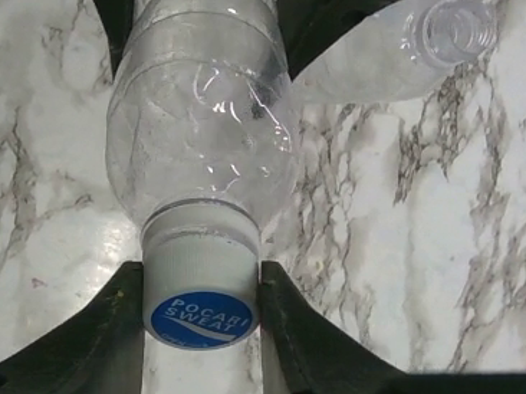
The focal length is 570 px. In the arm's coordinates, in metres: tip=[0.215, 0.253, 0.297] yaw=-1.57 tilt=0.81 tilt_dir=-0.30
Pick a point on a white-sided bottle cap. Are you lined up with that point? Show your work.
White-sided bottle cap: pixel (200, 248)
Going straight down, the gripper lands at: (205, 276)
Gap right in the image ~ -0.004 m
Gap up in the image ~ 0.010 m
Image right, in the arm's axes = (cos(yaw), sin(yaw)) = (cos(-1.57), sin(-1.57)) = (0.001, -1.000)
Image up, in the arm's axes = (-sin(yaw), cos(yaw)) = (1.000, 0.001)
Move = gap right * image right + gap up * image up = -0.004 * (0.001, -1.000) + 0.010 * (1.000, 0.001) = (0.010, 0.004) m
New position = tip + move = (0.215, 0.253) + (0.010, 0.004) = (0.225, 0.257) m
Distance to move = sqrt(0.010**2 + 0.004**2) = 0.011 m
Lined up (within 0.02 m)? 0.011 < 0.02, so yes
